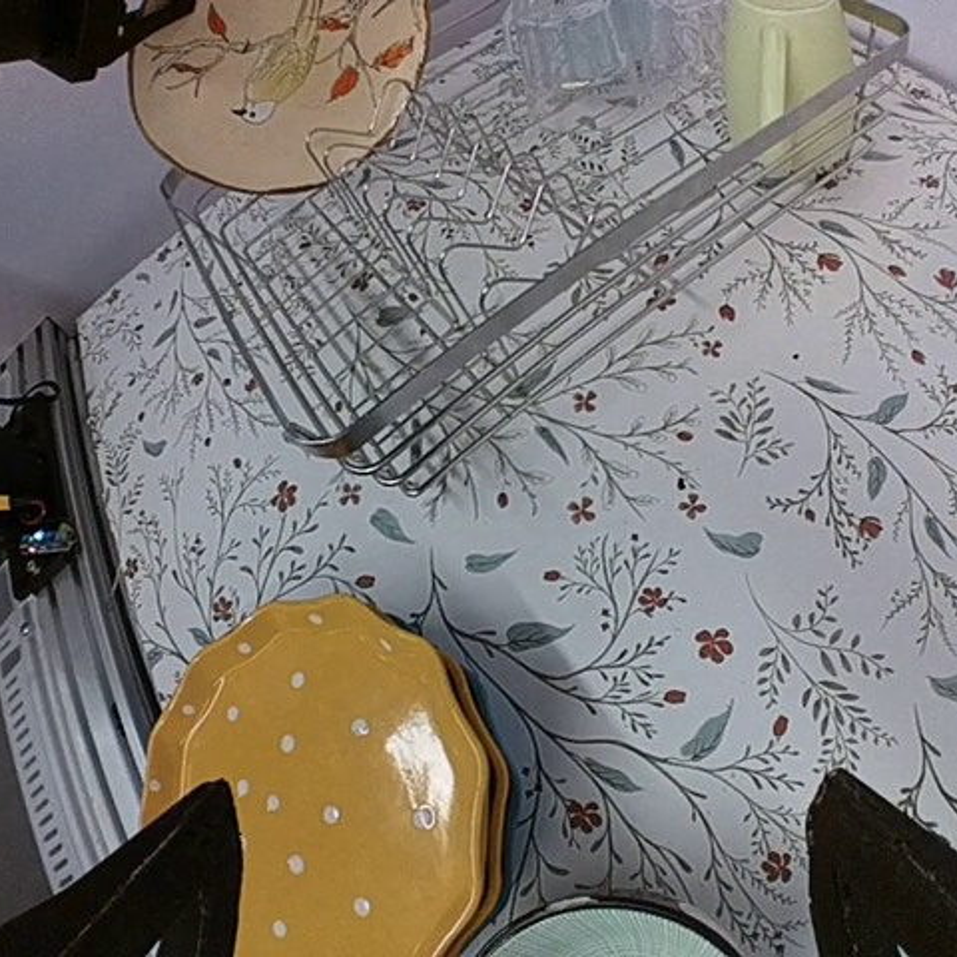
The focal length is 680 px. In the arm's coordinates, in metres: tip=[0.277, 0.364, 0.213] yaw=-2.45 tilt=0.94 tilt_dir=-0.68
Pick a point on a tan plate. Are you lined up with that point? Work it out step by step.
Tan plate: pixel (260, 94)
Going straight down, the gripper lands at: (645, 800)
Offset right in the picture ≈ -0.184 m
Offset up in the picture ≈ 0.397 m
Picture right, in the arm's axes = (cos(yaw), sin(yaw)) = (cos(-2.45), sin(-2.45)) = (-0.770, -0.638)
Picture up, in the arm's axes = (-sin(yaw), cos(yaw)) = (0.638, -0.770)
Move = offset right × picture right + offset up × picture up = -0.184 × (-0.770, -0.638) + 0.397 × (0.638, -0.770) = (0.395, -0.188) m
Target = tip + move = (0.277, 0.364) + (0.395, -0.188) = (0.672, 0.176) m
Distance to move = √(0.395² + (-0.188)²) = 0.437 m
Lined up (within 0.02 m)? 0.437 ≥ 0.02, so no
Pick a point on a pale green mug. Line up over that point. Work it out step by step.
Pale green mug: pixel (786, 48)
Going straight down, the gripper lands at: (645, 800)
Offset right in the picture ≈ 0.129 m
Offset up in the picture ≈ 0.332 m
Picture right, in the arm's axes = (cos(yaw), sin(yaw)) = (cos(-2.45), sin(-2.45)) = (-0.770, -0.638)
Picture up, in the arm's axes = (-sin(yaw), cos(yaw)) = (0.638, -0.770)
Move = offset right × picture right + offset up × picture up = 0.129 × (-0.770, -0.638) + 0.332 × (0.638, -0.770) = (0.112, -0.338) m
Target = tip + move = (0.277, 0.364) + (0.112, -0.338) = (0.389, 0.026) m
Distance to move = √(0.112² + (-0.338)²) = 0.356 m
Lined up before moving (within 0.02 m)? 0.356 ≥ 0.02, so no
